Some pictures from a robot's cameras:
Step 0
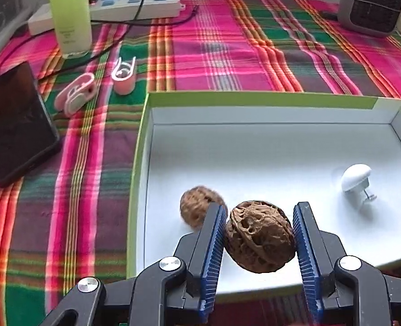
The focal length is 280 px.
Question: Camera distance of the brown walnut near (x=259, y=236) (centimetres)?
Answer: About 10.3 centimeters.

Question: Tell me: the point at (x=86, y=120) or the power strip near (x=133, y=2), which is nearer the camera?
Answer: The point at (x=86, y=120).

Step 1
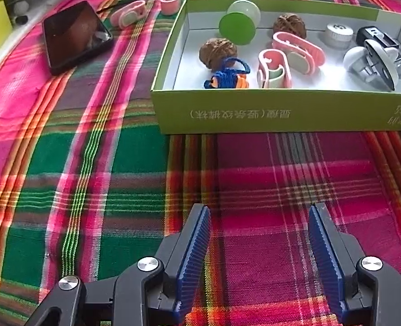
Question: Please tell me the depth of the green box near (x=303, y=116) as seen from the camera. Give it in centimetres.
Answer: About 15.5 centimeters.

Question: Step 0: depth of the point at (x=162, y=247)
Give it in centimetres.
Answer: About 16.8 centimeters.

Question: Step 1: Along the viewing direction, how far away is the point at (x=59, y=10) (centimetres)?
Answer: About 37.6 centimeters.

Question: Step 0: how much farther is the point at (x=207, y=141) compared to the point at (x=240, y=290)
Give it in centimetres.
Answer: About 10.3 centimeters.

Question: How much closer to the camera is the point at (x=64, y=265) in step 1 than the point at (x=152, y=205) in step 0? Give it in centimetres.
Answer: 5.1 centimeters.

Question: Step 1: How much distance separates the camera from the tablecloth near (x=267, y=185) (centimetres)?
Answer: About 15.1 centimeters.

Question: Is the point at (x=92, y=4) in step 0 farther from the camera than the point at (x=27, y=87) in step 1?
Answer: Yep.

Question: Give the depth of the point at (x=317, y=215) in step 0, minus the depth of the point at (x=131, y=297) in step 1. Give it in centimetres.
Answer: 11.1 centimeters.

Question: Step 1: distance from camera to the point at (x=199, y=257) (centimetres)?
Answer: About 10.0 centimeters.

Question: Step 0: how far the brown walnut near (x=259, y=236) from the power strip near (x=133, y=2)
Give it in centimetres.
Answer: About 38.3 centimeters.

